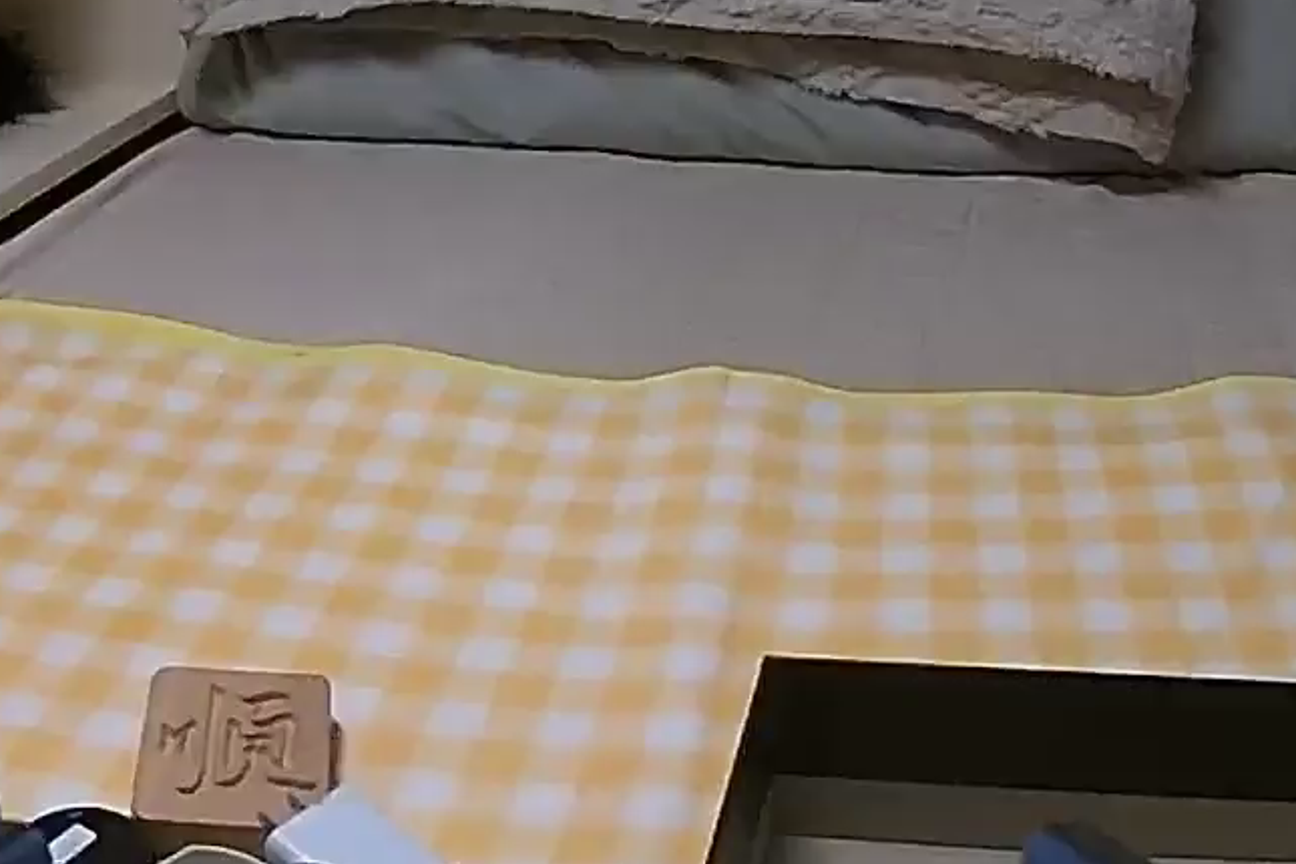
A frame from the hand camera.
Q1. Turn this picture through a full turn: is the small wooden block located at 232,750 then on the left or right of it? Format: JSON
A1. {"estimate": "left"}

Q2. Mirror this picture across its horizontal midline: is the small wooden block located at 232,750 now right or left of centre? Format: JSON
A2. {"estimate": "left"}

